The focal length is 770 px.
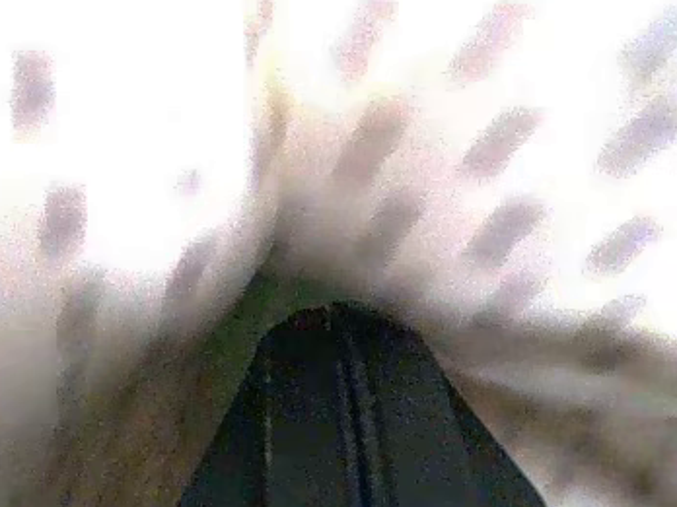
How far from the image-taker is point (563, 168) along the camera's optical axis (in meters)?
0.07

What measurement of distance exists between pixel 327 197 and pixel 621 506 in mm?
47

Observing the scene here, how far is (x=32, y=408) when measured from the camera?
0.208ft

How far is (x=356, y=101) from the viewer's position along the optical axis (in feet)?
0.22

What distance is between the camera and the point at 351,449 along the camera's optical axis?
0.213 ft

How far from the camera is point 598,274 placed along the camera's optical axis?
0.07 meters

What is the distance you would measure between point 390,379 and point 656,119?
31 millimetres

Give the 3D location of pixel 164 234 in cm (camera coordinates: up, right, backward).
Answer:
(0.2, -1.5, -6.5)

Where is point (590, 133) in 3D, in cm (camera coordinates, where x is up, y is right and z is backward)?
(1.0, 2.1, -6.4)

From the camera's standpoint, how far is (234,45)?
0.06m

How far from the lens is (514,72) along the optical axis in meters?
0.06

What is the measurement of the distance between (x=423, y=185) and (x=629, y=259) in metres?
0.02

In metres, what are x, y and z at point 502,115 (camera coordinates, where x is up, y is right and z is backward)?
(0.011, 0.013, -0.064)

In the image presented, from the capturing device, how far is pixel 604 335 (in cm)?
7.3

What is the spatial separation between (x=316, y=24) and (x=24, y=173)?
26mm

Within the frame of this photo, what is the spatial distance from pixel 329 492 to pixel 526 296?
0.03 meters

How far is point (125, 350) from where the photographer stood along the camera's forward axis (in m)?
0.07
